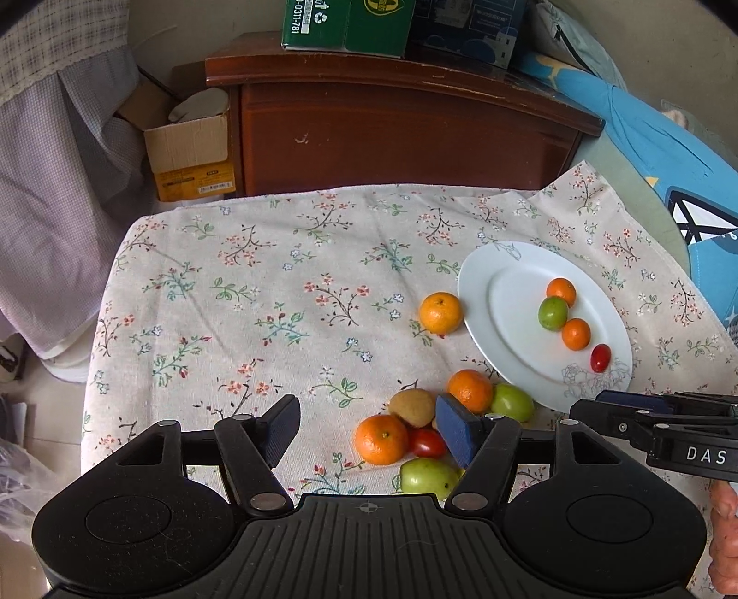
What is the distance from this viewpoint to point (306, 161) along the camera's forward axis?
1.118ft

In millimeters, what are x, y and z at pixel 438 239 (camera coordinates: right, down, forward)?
(72, -84, 354)

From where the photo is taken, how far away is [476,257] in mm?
325

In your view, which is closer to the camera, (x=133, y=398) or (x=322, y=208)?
(x=133, y=398)

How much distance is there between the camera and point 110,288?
25.0 cm

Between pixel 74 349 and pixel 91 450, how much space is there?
428mm

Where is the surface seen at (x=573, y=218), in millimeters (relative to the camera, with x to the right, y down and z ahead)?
(293, -145, 421)

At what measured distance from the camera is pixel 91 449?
16.4 cm

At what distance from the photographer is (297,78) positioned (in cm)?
25.1

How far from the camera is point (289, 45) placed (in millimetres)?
232

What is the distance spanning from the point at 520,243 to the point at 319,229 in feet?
0.720

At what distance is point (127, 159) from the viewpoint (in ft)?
1.138

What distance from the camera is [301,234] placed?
0.320 m

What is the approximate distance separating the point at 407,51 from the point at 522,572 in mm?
472

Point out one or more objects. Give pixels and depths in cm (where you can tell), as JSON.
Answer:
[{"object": "blue cushion", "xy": [668, 161]}, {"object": "white plate", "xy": [507, 276], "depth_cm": 32.7}, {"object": "green carton", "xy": [346, 23], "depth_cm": 22.0}, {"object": "dark wooden cabinet", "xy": [406, 134], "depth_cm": 33.9}, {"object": "cardboard box", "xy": [193, 152], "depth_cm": 39.6}]

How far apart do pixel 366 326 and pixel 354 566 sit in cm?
22.8

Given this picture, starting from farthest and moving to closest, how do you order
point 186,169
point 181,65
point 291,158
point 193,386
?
point 181,65
point 186,169
point 291,158
point 193,386

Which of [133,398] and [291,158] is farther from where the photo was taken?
[291,158]
